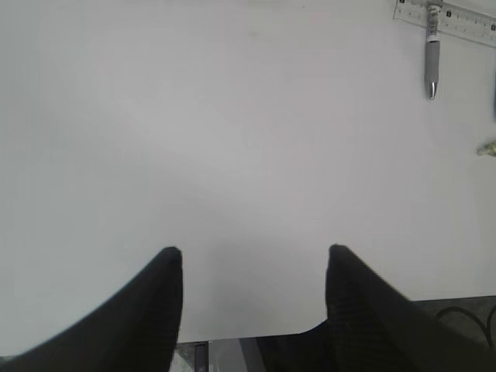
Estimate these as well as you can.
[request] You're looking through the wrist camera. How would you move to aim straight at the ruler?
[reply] 20.5 centimeters to the right, 7.5 centimeters up
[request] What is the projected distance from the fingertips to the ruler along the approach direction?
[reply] about 30.7 centimeters
